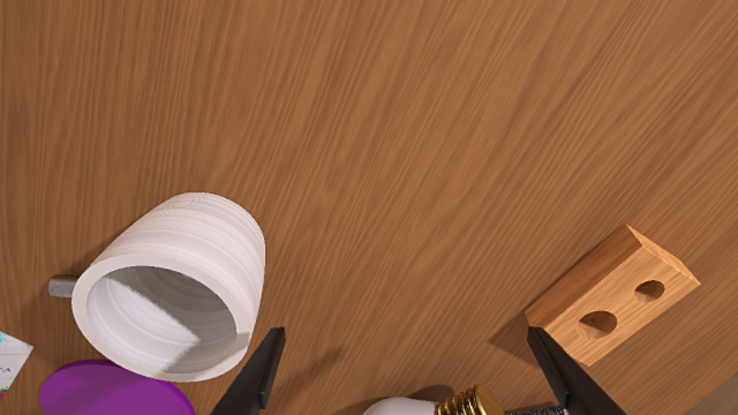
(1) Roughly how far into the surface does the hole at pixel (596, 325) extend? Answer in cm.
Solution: 1.2 centimetres.
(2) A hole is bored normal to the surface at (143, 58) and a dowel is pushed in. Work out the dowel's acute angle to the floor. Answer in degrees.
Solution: 90 degrees.
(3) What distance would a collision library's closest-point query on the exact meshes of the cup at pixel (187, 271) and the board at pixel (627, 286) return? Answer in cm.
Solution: 12.4 centimetres.
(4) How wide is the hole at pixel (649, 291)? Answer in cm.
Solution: 1.3 centimetres.
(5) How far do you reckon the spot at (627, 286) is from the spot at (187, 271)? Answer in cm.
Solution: 17.5 centimetres.
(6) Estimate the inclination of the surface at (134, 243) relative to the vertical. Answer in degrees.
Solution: 1 degree.
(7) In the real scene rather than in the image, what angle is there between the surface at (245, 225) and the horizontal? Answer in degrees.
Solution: 80 degrees.
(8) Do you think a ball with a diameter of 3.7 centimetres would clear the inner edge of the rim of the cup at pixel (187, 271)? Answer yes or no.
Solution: Yes.
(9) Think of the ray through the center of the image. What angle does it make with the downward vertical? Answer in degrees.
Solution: 31 degrees.
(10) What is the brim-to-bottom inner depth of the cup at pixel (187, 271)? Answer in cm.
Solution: 4.7 centimetres.
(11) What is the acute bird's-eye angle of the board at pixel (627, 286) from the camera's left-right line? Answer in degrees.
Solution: 57 degrees.
